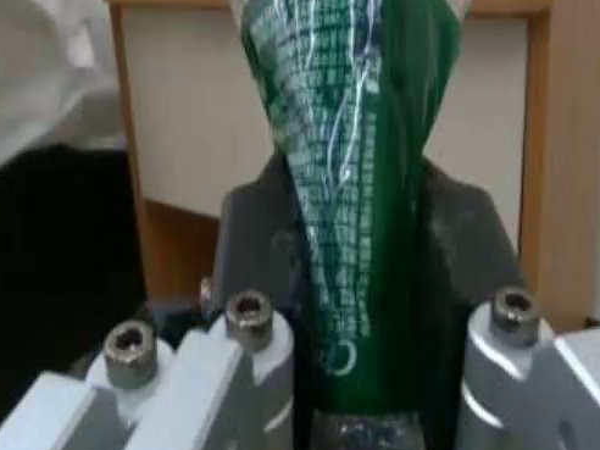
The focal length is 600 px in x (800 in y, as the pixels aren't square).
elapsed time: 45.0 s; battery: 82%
Estimate the distance from the camera to the point near (357, 99). A rough figure will do. Don't use digits.
=> Eleven centimetres.
depth of pixel (256, 282)
A rough figure will do. Don't use digits.
=> Ten centimetres.
please estimate depth for pixel (583, 254)
A rough figure will do. Don't use digits.
=> Sixty centimetres.
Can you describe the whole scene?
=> A shiny green package covered in white printed characters sits between two dark gripper fingers, with grey linkages and metal bolts in the foreground. Behind it is a pale panel with a wood-coloured frame. On the left there is a whitish crumpled material above a very dark area.
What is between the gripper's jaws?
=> A shiny green package with white printed text is between the jaws.
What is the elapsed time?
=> The elapsed time is 45.0 s.
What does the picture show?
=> A gripper with dark fingers and grey metal parts is around a shiny green package, with a wood-framed panel behind it.
Who's closer to the camera, pixel (192, 9) or pixel (276, 327)?
=> Pixel (276, 327).
